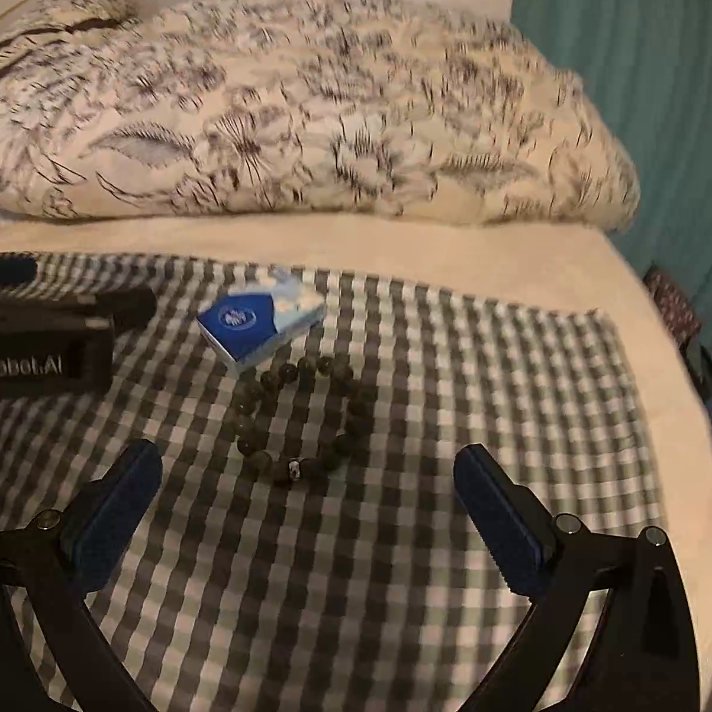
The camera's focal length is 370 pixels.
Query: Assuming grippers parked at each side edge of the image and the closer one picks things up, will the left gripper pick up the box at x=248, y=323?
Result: Yes.
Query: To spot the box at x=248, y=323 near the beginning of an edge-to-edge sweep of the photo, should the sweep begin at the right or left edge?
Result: Left.
